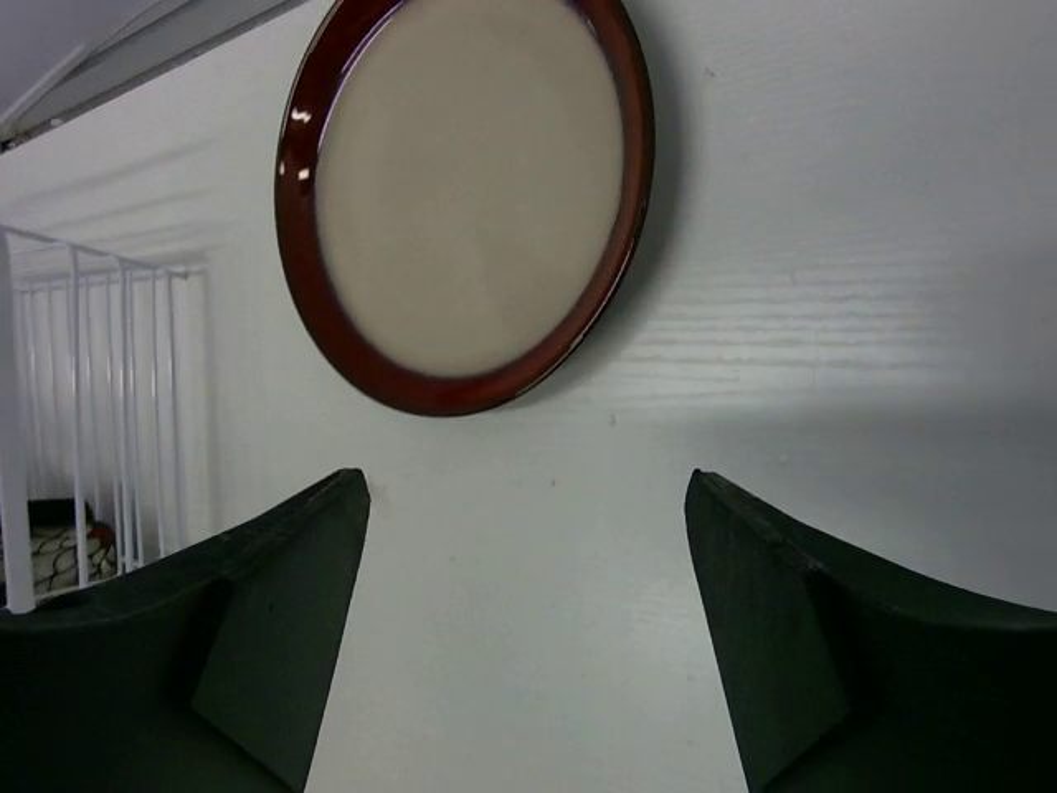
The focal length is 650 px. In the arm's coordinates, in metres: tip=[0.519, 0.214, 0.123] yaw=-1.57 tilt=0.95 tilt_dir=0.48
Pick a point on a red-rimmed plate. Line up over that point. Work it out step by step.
Red-rimmed plate: at (450, 243)
Spot straight below the gripper: (689, 435)
Offset right in the image ≈ -0.110 m
Offset up in the image ≈ 0.082 m
Image right, in the arm's axes = (cos(yaw), sin(yaw)) = (cos(-1.57), sin(-1.57)) = (0.001, -1.000)
Image up, in the arm's axes = (-sin(yaw), cos(yaw)) = (1.000, 0.001)
Move = offset right · image right + offset up · image up = -0.110 · (0.001, -1.000) + 0.082 · (1.000, 0.001) = (0.082, 0.110) m
Goal = tip + move = (0.519, 0.214) + (0.082, 0.110) = (0.601, 0.324) m
Length of the move = √(0.082² + 0.110²) = 0.137 m
Lined up already (within 0.02 m)? 0.137 ≥ 0.02, so no
